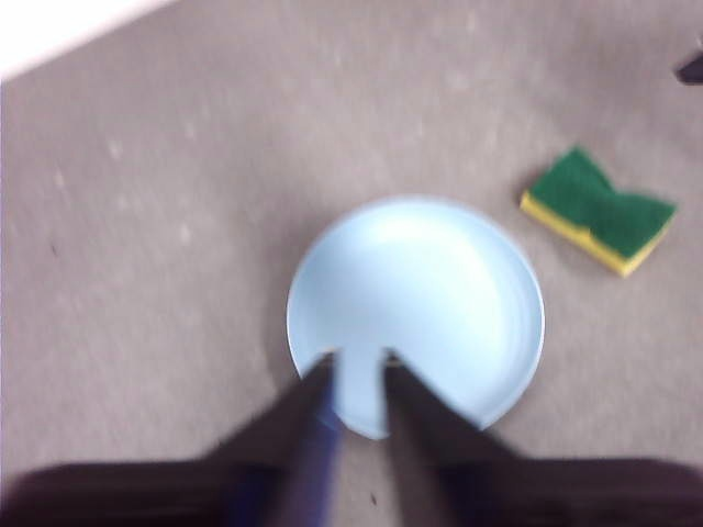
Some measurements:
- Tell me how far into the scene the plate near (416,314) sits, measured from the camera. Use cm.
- 41.4 cm
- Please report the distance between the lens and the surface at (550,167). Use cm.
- 47.2 cm
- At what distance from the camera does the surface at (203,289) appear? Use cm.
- 45.5 cm
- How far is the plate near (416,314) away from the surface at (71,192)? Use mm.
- 385 mm
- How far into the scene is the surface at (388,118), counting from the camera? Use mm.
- 524 mm
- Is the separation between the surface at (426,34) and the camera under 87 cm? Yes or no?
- Yes
